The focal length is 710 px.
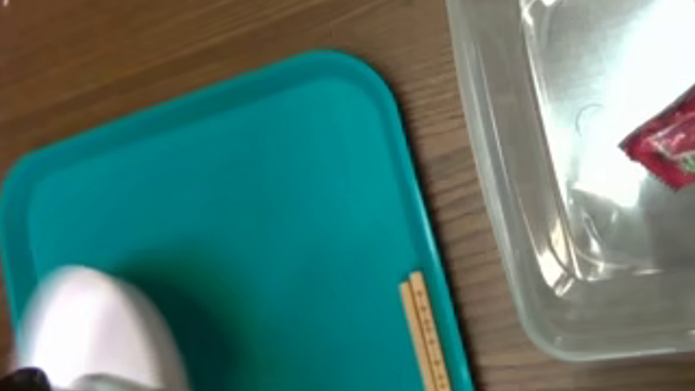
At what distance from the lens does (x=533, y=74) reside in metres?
0.36

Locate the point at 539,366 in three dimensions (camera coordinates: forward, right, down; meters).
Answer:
(0.370, 0.101, 0.089)

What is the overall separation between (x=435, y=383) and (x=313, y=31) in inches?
8.33

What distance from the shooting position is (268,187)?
1.405 feet

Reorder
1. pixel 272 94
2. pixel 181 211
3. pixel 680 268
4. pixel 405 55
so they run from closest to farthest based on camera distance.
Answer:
pixel 680 268 < pixel 405 55 < pixel 272 94 < pixel 181 211

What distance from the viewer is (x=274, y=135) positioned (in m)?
0.42

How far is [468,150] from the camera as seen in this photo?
15.01 inches

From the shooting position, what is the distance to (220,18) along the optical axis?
1.443ft

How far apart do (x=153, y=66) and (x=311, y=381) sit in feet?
0.73

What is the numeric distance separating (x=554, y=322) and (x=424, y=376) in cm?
7.7

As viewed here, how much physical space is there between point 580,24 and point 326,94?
5.79 inches

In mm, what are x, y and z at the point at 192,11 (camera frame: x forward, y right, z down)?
(448, -98, -117)

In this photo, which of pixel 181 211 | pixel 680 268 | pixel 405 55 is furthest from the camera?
pixel 181 211

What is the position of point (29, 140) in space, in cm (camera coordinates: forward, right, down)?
(50.7, -22.2, -4.0)

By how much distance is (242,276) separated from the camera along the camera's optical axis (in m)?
0.44

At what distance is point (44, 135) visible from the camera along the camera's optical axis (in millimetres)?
501

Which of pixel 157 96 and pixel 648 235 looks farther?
pixel 157 96

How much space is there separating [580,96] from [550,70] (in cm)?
2.1

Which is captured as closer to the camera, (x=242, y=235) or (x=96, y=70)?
(x=242, y=235)

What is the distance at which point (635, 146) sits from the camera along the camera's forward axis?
1.065ft

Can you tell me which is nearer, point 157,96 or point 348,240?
point 348,240

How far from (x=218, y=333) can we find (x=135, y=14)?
214 mm

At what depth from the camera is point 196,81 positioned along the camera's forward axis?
449 millimetres
